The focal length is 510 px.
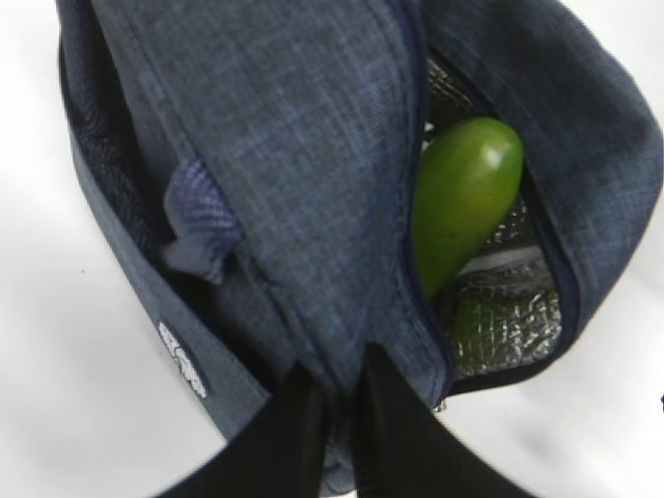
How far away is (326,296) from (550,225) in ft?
0.273

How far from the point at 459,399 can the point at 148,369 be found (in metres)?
0.153

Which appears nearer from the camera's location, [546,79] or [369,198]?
[369,198]

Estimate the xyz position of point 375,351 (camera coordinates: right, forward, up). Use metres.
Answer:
(0.009, 0.111, -0.026)

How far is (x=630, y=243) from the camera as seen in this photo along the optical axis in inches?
5.53

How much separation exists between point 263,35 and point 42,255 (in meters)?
0.235

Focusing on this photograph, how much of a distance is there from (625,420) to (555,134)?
0.590ft

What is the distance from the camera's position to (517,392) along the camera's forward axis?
0.842ft

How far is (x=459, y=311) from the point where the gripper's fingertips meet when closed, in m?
0.067

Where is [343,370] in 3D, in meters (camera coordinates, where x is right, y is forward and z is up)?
(0.002, 0.096, -0.026)

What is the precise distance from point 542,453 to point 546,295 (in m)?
0.124

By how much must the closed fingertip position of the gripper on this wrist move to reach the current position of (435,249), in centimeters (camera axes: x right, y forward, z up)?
(3.0, 4.4, 3.0)

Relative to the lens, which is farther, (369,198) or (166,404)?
(166,404)

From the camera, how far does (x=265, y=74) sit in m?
0.098

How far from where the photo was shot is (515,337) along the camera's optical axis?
16.3 cm

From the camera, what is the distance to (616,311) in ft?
0.915

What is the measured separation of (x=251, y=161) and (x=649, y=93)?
34.4 centimetres

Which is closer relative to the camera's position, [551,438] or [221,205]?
[221,205]

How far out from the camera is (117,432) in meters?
0.240

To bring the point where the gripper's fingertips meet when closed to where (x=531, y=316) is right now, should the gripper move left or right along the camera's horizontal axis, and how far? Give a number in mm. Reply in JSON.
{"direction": "right", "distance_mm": 60}

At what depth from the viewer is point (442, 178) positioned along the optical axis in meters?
0.154

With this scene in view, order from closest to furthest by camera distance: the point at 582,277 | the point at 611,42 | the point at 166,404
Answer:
the point at 582,277 → the point at 166,404 → the point at 611,42

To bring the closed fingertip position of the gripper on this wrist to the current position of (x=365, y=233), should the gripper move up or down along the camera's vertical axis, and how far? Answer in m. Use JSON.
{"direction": "up", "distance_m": 0.035}

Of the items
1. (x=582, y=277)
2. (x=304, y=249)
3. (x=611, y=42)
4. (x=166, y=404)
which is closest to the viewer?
(x=304, y=249)

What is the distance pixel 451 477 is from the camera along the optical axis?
2.65 inches

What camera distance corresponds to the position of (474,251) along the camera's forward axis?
0.553ft

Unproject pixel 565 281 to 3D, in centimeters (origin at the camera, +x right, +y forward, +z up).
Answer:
(6.6, 14.5, -1.4)
